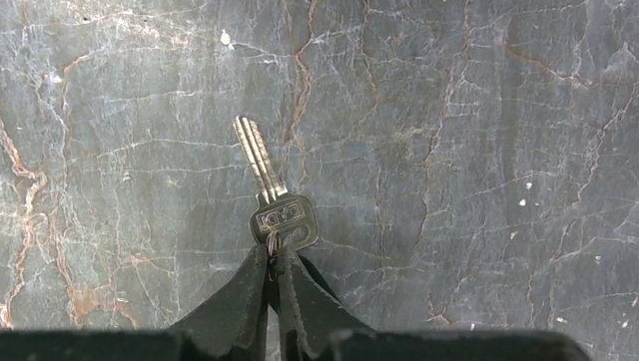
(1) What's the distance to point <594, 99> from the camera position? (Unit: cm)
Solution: 18.6 centimetres
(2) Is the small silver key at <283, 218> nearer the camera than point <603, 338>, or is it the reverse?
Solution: The small silver key at <283, 218>
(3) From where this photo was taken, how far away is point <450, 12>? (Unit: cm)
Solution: 16.8 centimetres
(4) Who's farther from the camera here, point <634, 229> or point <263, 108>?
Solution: Point <634, 229>
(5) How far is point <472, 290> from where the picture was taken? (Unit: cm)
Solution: 18.0 centimetres
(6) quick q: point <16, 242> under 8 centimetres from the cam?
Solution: Nope
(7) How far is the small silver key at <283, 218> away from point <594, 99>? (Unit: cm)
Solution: 13.5 centimetres
